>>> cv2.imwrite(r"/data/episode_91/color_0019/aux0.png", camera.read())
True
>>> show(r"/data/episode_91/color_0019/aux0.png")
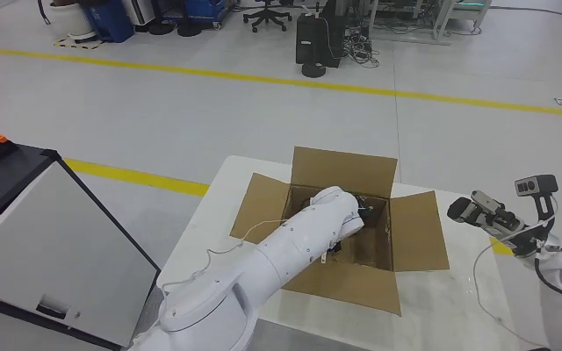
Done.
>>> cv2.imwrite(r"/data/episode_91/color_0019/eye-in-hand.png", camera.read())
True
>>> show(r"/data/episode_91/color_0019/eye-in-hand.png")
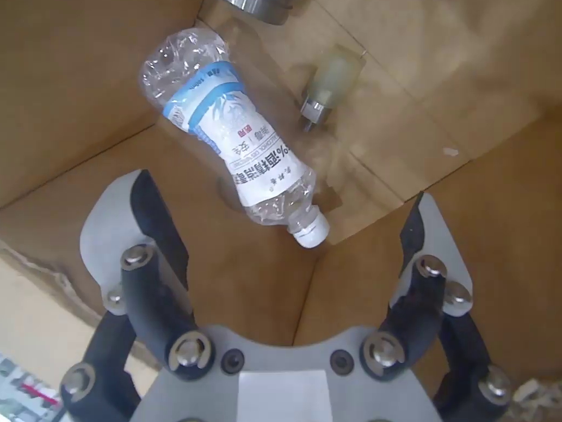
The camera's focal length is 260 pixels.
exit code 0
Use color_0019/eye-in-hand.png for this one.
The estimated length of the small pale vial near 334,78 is 64 mm.
